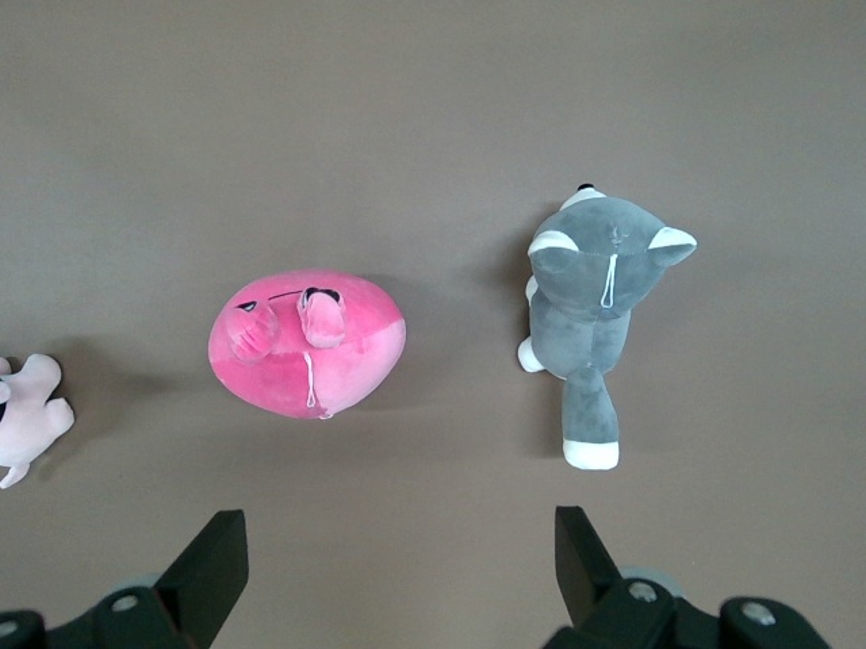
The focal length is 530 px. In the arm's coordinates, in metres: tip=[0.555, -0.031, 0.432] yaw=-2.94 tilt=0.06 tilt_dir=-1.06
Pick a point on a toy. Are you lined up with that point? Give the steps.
Toy: pixel (305, 341)
Going straight down, the gripper lands at: (431, 357)
Error right in the image: about -0.102 m
Error up in the image: about 0.034 m
Image right, in the arm's axes = (cos(yaw), sin(yaw)) = (cos(-2.94), sin(-2.94)) = (-0.980, -0.200)
Image up, in the arm's axes = (-sin(yaw), cos(yaw)) = (0.200, -0.980)
Move = error right * image right + error up * image up = -0.102 * (-0.980, -0.200) + 0.034 * (0.200, -0.980) = (0.107, -0.013) m
New position = tip + move = (0.555, -0.031) + (0.107, -0.013) = (0.662, -0.044) m
Length of the move = sqrt(0.107^2 + (-0.013)^2) = 0.108 m
Lined up (within 0.02 m)? 0.108 >= 0.02, so no
